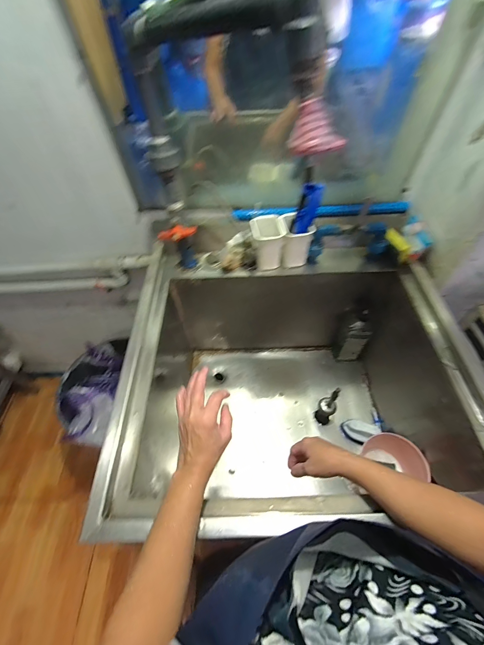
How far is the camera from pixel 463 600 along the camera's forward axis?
0.683ft

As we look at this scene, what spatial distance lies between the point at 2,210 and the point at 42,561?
1337 mm

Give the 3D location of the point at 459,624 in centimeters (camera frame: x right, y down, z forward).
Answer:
(14.4, 20.1, 19.2)

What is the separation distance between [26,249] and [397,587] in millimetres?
1192

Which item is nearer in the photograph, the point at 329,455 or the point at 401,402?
the point at 329,455

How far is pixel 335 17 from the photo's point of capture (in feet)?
6.388

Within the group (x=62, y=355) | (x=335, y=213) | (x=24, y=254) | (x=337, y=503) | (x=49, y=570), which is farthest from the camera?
(x=62, y=355)

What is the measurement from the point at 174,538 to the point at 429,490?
343 mm

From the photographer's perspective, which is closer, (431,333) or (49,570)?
(431,333)

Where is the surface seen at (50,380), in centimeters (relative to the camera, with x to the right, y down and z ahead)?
(-108.5, 33.0, 163.5)

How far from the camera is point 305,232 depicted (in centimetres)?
73.0

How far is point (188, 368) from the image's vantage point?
1104mm

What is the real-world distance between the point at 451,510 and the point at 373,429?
0.520 m

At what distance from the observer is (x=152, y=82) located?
1.866ft

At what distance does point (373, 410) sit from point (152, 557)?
835 mm

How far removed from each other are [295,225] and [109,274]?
2.195 feet

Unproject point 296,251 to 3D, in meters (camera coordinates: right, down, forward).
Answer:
(0.144, -0.187, 0.765)

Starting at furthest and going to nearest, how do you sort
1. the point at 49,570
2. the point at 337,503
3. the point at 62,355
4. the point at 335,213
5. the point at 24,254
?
the point at 62,355, the point at 49,570, the point at 24,254, the point at 335,213, the point at 337,503

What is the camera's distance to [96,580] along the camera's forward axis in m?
1.150

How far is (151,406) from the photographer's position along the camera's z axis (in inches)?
36.17

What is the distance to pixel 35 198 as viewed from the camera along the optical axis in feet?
2.580

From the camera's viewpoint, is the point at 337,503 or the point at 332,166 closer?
the point at 337,503

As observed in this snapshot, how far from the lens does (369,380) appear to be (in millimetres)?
1039
